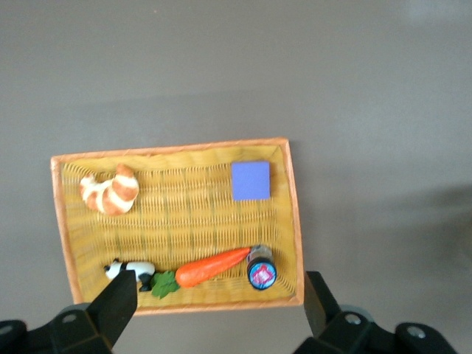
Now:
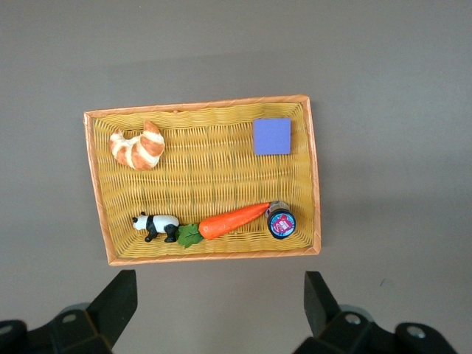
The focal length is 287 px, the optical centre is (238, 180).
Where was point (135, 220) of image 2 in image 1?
[107, 268]
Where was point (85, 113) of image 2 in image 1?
[53, 158]
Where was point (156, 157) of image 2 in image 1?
[129, 202]
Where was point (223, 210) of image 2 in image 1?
[202, 255]
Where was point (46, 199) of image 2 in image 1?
[12, 245]
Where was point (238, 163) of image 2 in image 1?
[217, 205]
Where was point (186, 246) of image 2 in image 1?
[161, 296]
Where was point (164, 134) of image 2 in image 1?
[139, 176]
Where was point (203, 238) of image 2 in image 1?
[180, 287]
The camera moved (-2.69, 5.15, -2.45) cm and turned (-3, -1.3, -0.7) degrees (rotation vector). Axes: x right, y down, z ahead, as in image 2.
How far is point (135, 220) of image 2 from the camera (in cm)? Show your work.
Same point in image 1: (107, 268)
Lens distortion: small
Corrected for the turn = (107, 268) rotated by (3, 1.3, 0.7) degrees = (116, 250)
Shift in y = 250 − 220 = 30 px
Pixels from centre = 250 − 180 = 70 px
Depth = (focal length × move down − pixels from centre × move ahead) ÷ shift = (287 × 5.15 − 70 × (-2.45)) ÷ 30 = (1478.05 − (-171.5)) ÷ 30 = 1649.55 ÷ 30 = 55.0 cm
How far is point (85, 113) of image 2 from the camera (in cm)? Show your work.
Same point in image 1: (53, 158)
Lens distortion: small
Corrected for the turn = (53, 158) rotated by (3, 1.3, 0.7) degrees = (61, 141)
Shift in y = 141 − 113 = 28 px
Pixels from centre = 141 − 180 = -39 px
Depth = (focal length × move down − pixels from centre × move ahead) ÷ shift = (287 × 5.15 − (-39) × (-2.45)) ÷ 28 = (1478.05 − 95.55) ÷ 28 = 1382.5 ÷ 28 = 49.4 cm
